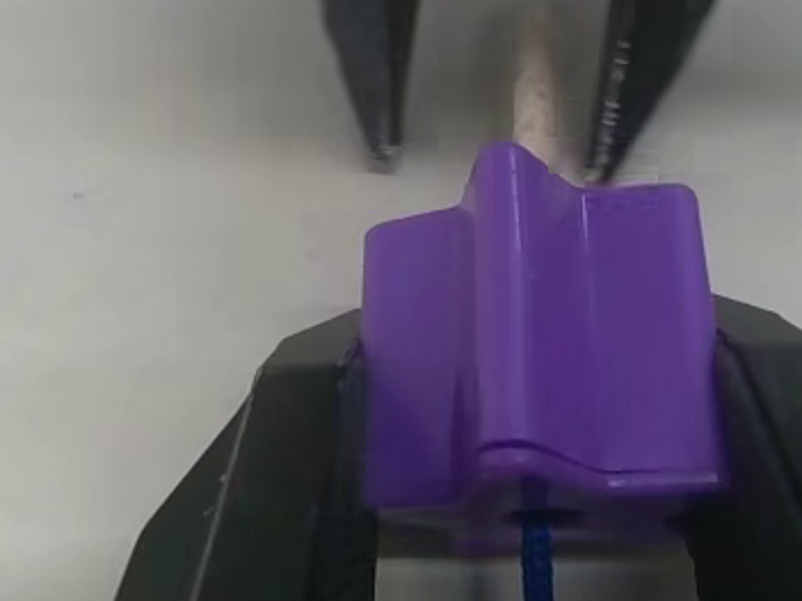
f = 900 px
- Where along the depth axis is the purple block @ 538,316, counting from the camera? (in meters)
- About 0.074 meters
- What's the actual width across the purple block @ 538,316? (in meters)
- About 0.031 meters
